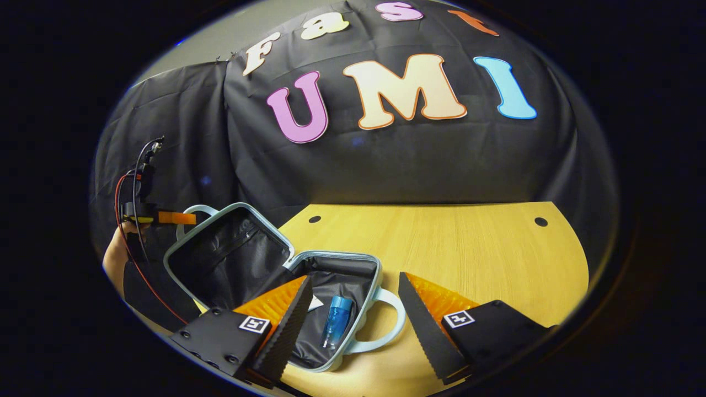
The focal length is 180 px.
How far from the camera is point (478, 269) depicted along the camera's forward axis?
329 millimetres

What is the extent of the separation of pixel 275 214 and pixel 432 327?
104.5 centimetres

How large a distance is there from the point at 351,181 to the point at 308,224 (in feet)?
0.892

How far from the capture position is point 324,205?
843mm

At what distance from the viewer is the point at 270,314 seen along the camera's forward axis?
0.080 meters

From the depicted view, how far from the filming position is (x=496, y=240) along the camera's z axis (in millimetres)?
386

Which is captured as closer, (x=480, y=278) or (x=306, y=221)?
(x=480, y=278)

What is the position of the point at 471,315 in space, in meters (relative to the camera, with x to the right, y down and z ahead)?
(0.066, 0.070, 0.061)

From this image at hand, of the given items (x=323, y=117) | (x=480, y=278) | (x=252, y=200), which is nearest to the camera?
(x=480, y=278)

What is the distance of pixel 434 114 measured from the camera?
0.491 m

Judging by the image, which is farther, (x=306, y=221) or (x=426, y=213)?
(x=306, y=221)

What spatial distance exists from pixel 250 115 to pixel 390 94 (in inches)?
27.08

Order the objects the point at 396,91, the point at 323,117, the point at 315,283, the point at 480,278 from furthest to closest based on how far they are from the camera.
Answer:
1. the point at 323,117
2. the point at 396,91
3. the point at 315,283
4. the point at 480,278

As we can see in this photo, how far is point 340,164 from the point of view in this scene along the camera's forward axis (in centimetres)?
69.0

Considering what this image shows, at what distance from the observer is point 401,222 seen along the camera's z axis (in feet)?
1.983

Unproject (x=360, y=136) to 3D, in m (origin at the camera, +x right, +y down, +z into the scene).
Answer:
(0.034, -0.277, 0.607)

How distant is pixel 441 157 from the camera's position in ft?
1.822

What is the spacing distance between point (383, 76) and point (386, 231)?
2.056 feet

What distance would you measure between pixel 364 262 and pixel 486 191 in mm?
560

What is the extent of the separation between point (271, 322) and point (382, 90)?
2.271 ft

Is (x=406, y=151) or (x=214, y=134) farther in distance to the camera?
(x=214, y=134)

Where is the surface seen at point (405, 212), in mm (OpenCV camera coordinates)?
(208, 39, 659)

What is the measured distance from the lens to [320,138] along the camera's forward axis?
0.659 m
